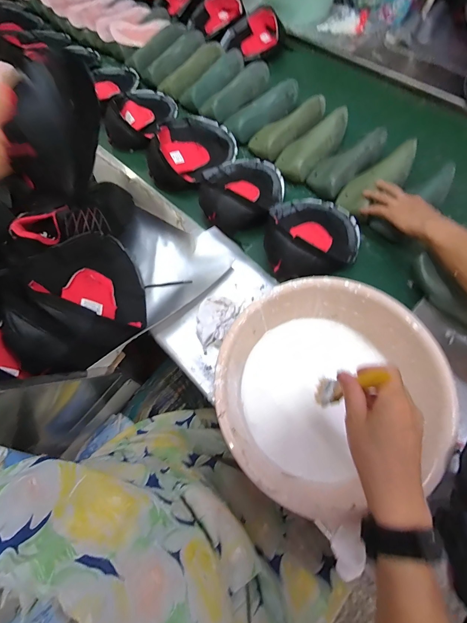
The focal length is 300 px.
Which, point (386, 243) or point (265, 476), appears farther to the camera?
point (386, 243)

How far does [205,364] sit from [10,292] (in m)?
0.312

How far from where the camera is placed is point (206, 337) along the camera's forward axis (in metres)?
0.542

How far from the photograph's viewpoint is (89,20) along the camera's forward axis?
1.065 metres

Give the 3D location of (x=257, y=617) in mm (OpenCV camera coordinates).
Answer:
(32, 403, 404)

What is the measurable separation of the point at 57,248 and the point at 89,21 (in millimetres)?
1142

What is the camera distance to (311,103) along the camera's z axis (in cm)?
76.6

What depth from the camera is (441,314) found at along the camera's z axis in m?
0.565

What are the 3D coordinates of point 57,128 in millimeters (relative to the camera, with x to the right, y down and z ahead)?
(-222, -231, 372)

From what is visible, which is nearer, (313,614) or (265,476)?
(265,476)

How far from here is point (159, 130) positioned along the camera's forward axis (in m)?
0.746

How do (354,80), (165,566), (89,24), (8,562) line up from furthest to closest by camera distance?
(89,24)
(354,80)
(165,566)
(8,562)

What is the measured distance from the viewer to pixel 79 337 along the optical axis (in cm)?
46.3

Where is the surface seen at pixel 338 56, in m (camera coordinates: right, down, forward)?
(0.362, -0.878, 0.989)

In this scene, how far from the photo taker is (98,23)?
3.281 ft

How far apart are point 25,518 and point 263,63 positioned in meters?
1.107

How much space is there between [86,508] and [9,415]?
33.1cm

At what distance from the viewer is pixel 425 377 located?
16.23 inches

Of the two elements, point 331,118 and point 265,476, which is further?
point 331,118

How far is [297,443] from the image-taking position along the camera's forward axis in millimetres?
486

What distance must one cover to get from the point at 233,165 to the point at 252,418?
0.614m

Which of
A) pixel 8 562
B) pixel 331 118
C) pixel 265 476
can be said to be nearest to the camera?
pixel 8 562

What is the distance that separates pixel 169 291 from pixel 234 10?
1.168m
